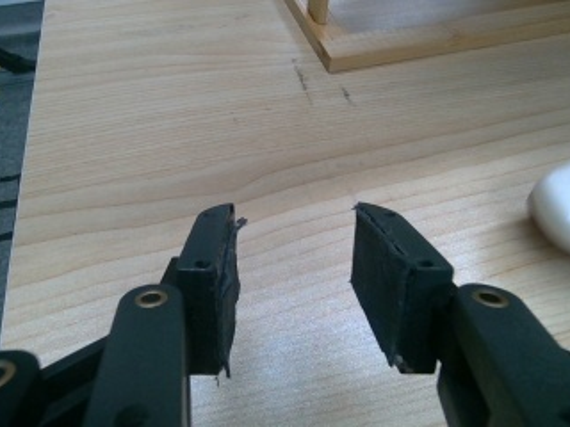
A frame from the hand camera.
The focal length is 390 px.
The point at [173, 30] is 0 centimeters above the table.
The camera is 14 centimeters above the table.
